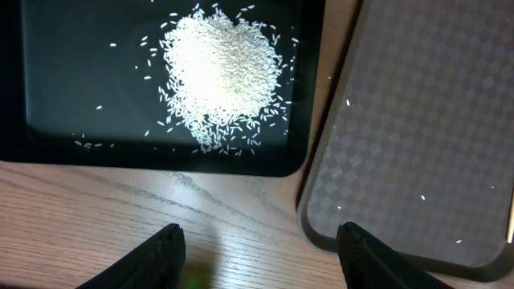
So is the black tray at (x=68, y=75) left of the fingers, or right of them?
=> left
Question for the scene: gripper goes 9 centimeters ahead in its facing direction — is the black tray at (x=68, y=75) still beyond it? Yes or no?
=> yes
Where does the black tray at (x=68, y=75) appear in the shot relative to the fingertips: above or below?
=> above
